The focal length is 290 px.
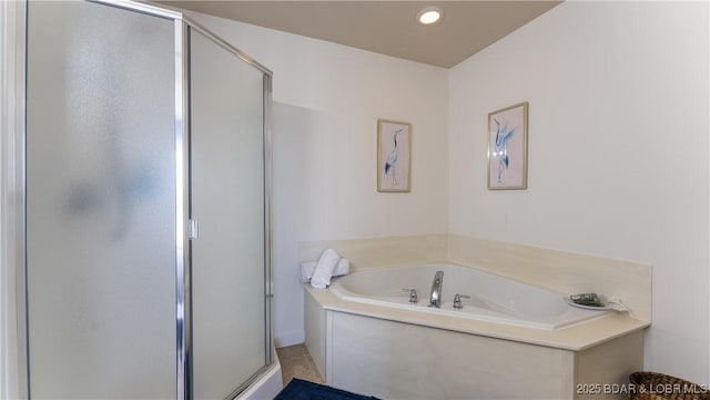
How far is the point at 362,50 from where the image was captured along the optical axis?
8.09 ft

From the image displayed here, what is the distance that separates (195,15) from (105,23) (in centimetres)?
110

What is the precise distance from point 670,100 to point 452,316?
58.6 inches

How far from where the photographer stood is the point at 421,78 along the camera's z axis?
2701 mm

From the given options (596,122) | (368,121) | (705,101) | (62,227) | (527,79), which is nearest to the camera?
(62,227)

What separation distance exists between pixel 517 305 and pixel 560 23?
189cm

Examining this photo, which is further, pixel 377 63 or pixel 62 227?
pixel 377 63

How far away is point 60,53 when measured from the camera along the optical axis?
1039 millimetres

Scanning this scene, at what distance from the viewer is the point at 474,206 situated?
100 inches

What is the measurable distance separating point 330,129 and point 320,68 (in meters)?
0.49

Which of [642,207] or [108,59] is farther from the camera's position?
[642,207]

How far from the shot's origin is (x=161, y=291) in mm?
1204

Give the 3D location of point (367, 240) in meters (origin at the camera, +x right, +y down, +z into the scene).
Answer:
(0.11, 0.35, 2.52)

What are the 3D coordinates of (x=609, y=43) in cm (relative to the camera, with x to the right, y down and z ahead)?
(142, -87, 163)

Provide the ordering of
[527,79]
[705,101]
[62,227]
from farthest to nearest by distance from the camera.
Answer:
[527,79]
[705,101]
[62,227]

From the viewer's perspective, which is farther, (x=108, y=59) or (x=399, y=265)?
(x=399, y=265)

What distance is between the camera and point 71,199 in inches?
42.0

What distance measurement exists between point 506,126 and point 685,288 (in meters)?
1.35

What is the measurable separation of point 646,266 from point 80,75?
2.65 m

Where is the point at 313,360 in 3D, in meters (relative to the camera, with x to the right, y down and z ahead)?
(-0.28, 1.09, 1.98)

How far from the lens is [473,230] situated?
2.56 meters

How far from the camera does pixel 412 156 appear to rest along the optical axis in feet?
8.73

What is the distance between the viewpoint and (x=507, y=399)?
135 cm
